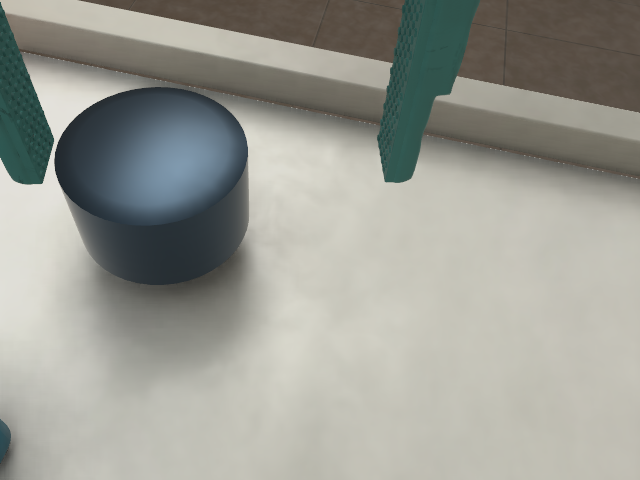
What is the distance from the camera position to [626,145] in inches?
15.56

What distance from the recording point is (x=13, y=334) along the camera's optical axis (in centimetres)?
31.3

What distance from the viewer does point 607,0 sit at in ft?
7.211

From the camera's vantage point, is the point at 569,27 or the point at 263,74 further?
the point at 569,27

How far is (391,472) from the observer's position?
0.288 meters

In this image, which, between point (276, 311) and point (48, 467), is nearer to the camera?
point (48, 467)

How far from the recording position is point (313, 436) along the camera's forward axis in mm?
295

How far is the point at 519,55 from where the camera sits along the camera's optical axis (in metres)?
1.970

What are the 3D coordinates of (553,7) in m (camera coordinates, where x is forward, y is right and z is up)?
(2.144, 0.818, 0.814)

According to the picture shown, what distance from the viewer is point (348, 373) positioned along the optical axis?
31.5cm

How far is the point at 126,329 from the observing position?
0.320 metres

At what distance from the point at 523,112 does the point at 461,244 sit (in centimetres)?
10.2

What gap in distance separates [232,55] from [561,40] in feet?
6.296

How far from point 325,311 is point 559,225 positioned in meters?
0.163

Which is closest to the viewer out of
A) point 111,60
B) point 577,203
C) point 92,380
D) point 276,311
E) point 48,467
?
point 48,467

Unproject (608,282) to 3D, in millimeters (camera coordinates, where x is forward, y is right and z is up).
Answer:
(362, 171, -25)

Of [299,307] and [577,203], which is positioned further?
[577,203]

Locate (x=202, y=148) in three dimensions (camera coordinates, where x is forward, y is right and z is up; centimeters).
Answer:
(29.2, -5.6, 4.4)

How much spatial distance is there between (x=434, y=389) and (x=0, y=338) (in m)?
0.223

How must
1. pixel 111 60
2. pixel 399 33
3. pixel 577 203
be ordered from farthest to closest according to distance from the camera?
1. pixel 111 60
2. pixel 577 203
3. pixel 399 33

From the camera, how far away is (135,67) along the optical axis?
16.87 inches

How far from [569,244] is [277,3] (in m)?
1.852
